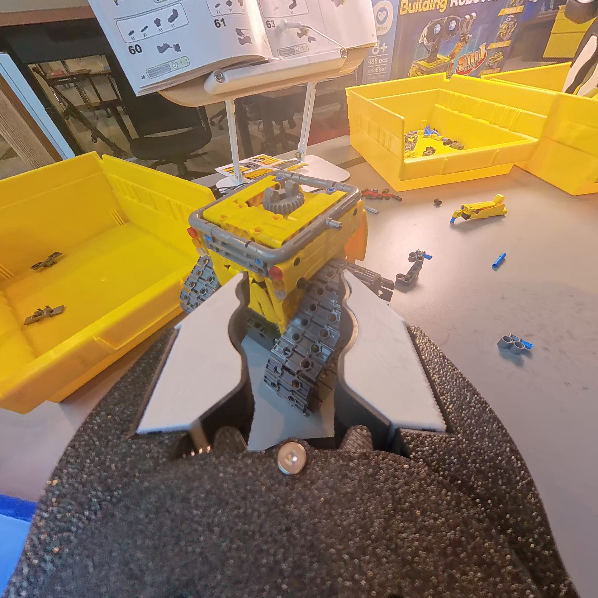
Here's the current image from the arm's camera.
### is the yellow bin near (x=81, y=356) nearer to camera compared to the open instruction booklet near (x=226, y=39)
yep

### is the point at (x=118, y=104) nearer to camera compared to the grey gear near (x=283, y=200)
nope

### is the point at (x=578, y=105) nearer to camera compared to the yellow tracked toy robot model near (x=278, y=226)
nope

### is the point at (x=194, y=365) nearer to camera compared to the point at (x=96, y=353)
yep

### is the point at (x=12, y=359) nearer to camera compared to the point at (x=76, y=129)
yep

